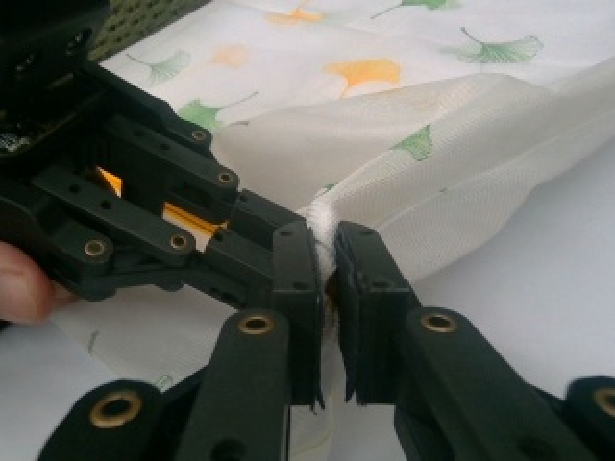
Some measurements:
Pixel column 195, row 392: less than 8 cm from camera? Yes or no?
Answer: Yes.
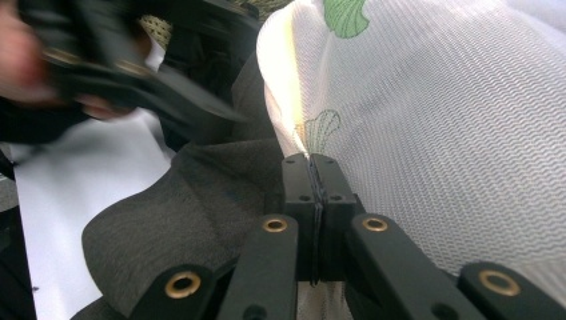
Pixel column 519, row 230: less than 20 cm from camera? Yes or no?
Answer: Yes.
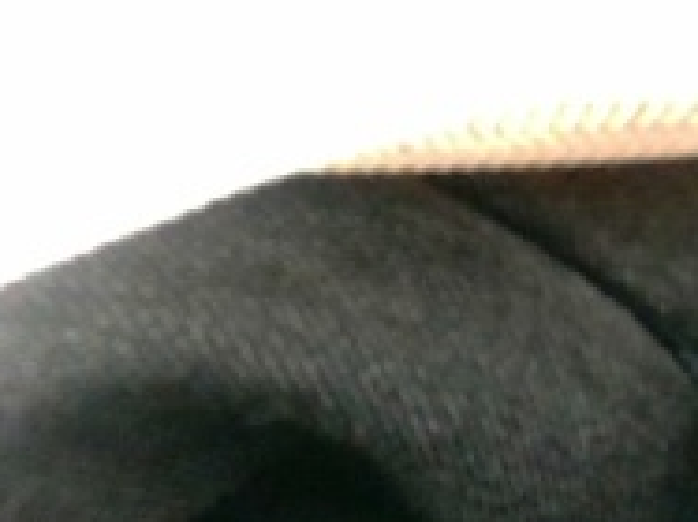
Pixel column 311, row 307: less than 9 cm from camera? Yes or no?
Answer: Yes.
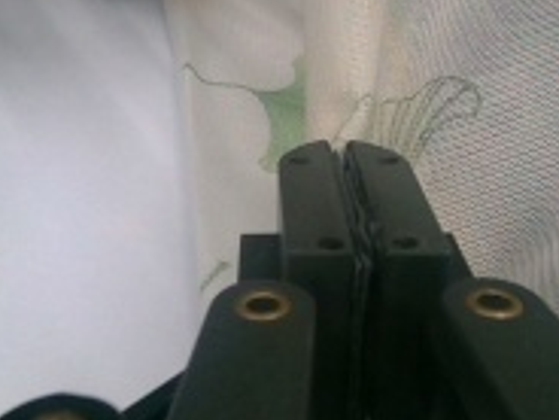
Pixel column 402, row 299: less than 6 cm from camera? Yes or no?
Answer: No.
